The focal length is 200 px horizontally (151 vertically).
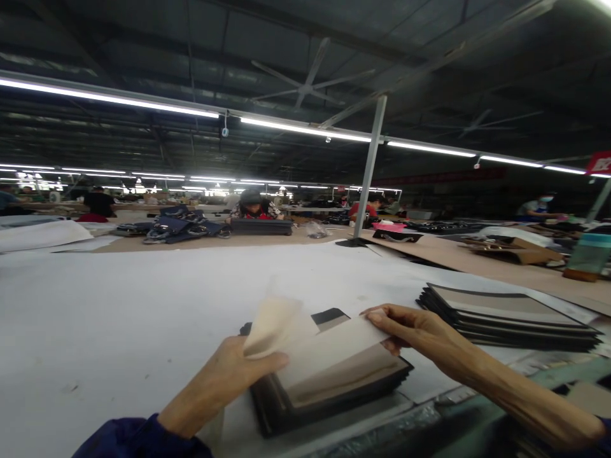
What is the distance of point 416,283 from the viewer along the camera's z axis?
706 mm

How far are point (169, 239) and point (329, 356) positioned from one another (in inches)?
42.54

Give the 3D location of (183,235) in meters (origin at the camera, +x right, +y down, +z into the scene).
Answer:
(-0.713, 0.055, 1.042)

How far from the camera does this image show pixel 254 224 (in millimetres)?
1439

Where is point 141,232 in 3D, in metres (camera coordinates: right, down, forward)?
(-1.057, 0.029, 1.105)

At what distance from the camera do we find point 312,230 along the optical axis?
1494 mm

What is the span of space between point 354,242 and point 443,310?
2.504 feet

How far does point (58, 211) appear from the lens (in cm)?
330.0

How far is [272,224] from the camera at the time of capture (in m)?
1.49

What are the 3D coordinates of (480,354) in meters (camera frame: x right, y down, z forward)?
(0.165, 0.163, 0.225)

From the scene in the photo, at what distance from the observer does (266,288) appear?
1.869 feet

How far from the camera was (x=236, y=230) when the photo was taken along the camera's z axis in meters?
1.36

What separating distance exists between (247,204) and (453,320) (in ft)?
4.66

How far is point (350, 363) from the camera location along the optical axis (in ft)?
0.81

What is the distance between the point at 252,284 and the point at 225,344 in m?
0.38

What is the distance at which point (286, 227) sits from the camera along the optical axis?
152.2cm
